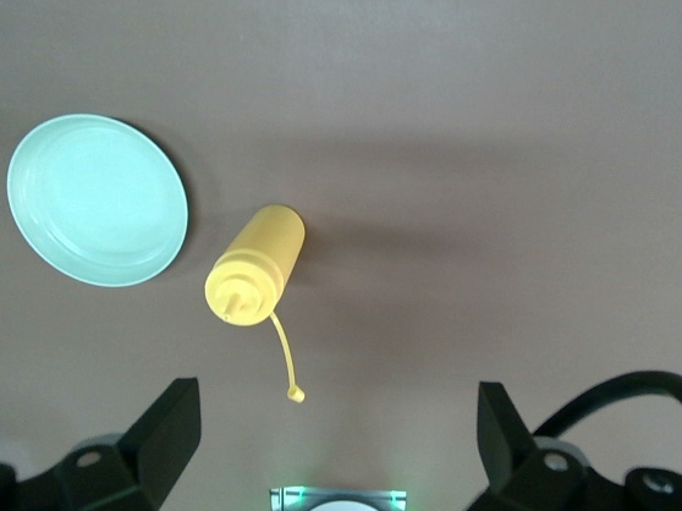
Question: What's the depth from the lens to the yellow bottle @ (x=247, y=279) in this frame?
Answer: ~38.9cm

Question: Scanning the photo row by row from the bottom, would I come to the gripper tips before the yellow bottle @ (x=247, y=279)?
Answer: yes

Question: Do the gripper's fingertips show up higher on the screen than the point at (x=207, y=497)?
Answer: yes

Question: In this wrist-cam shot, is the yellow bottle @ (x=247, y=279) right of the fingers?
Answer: no

